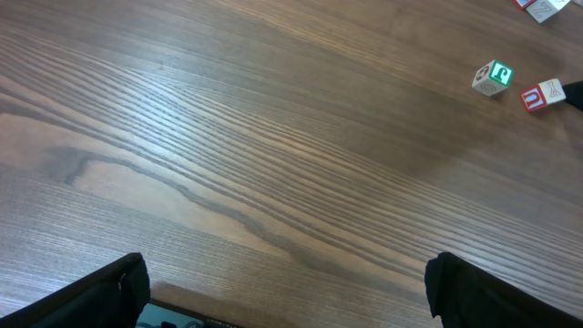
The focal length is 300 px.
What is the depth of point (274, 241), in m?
0.342
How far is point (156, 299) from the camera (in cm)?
31.9
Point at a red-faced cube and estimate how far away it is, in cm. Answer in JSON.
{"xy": [545, 94], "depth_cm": 37.9}
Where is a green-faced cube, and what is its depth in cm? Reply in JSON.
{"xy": [493, 78], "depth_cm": 37.4}
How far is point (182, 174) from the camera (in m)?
0.343
